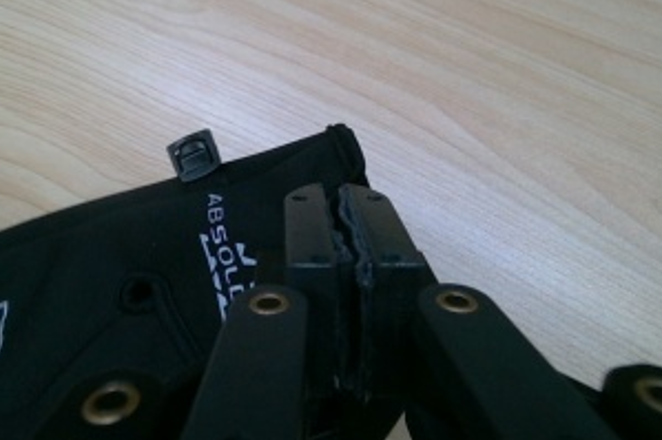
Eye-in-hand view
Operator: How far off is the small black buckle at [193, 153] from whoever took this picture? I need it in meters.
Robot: The depth is 0.209 m.
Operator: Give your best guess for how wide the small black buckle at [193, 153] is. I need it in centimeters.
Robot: Around 2.0 cm, I'd say.
